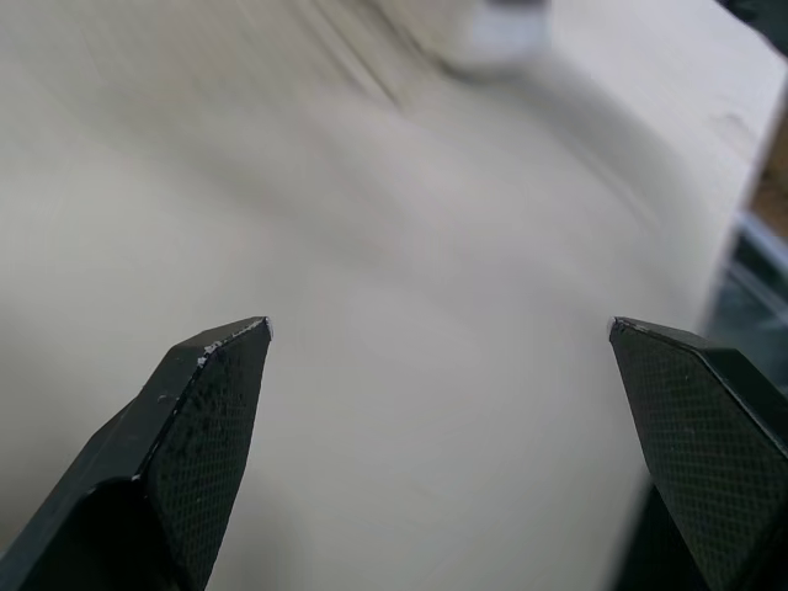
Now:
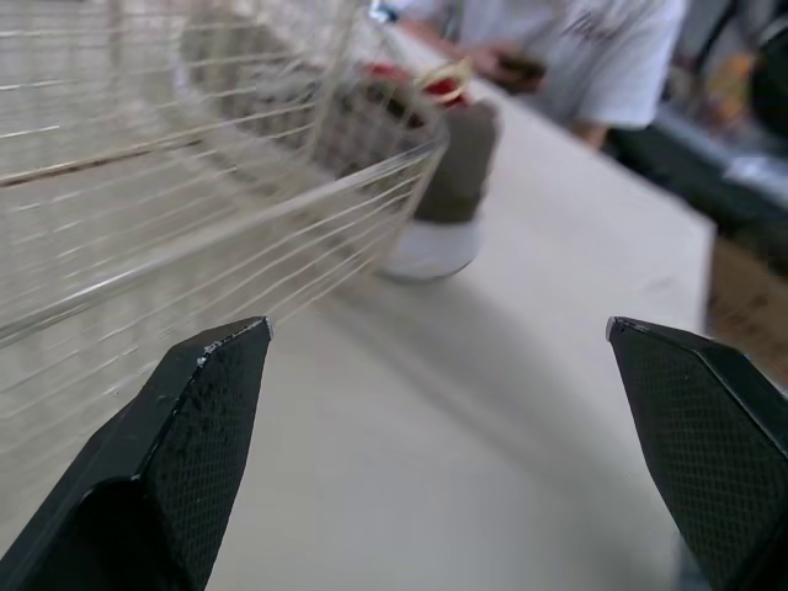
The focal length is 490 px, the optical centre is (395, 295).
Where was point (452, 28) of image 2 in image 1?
out of view
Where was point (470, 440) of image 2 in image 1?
[528, 219]
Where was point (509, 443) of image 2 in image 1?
[564, 228]
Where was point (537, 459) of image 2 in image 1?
[589, 246]
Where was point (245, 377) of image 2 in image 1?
on the gripper
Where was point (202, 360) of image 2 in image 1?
on the gripper
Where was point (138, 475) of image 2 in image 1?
on the gripper
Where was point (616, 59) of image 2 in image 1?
out of view
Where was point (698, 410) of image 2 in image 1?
on the gripper
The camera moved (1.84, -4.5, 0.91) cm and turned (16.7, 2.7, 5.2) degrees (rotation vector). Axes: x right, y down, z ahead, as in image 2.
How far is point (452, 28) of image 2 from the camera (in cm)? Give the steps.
Same point in image 1: out of view, so can't triangulate
Depth by eye ≈ 92.2 cm
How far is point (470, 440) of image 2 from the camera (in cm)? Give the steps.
Same point in image 1: (528, 219)
Lens distortion: small
Corrected for the turn = (528, 219) rotated by (-16.7, -2.7, -5.2) degrees = (502, 352)
Parallax in y = 352 - 440 = -88 px
Pixels from centre = 352 - 295 = 57 px
Depth = (focal length * move down - pixels from centre * move ahead) / parallax = (490 * (-4.5) - 57 * 0.91) / (-88) = (-2205 - 51.87) / (-88) = -2256.87 / (-88) = 25.6 cm
